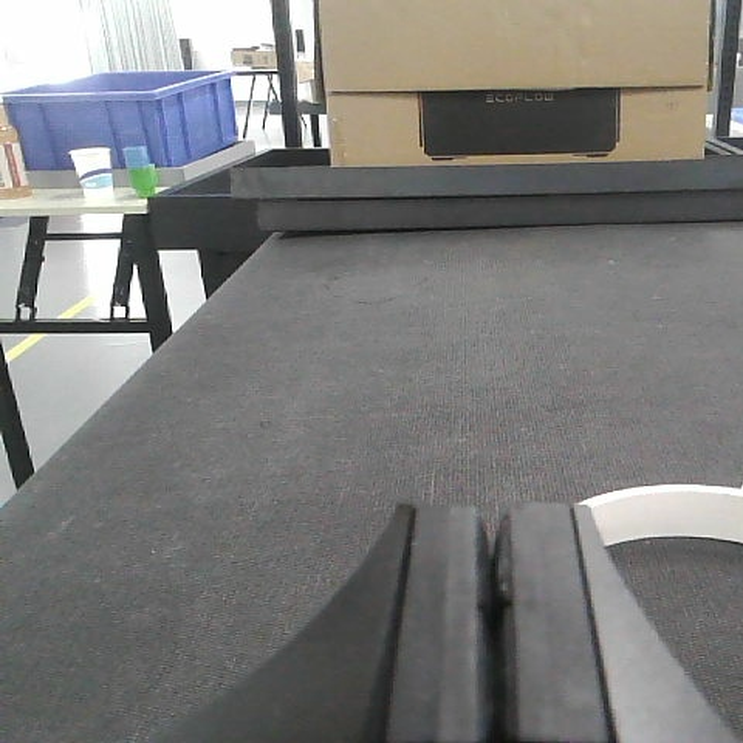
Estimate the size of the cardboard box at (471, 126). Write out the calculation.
True size ~ 46.6 cm
Endpoints: (330, 129), (705, 123)
Apparent size = sqrt((705 - 330)**2 + (129 - 123)**2) = 375 px
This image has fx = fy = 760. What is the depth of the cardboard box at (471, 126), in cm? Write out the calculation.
Distance = focal length * true size / apparent size = 760 * 46.6 / 375 = 94.4 cm
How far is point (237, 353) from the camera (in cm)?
60.7
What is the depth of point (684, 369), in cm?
55.1
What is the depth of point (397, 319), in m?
0.663
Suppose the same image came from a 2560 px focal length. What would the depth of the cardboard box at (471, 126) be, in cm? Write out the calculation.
Distance = focal length * true size / apparent size = 2560 * 46.6 / 375 = 318.1 cm
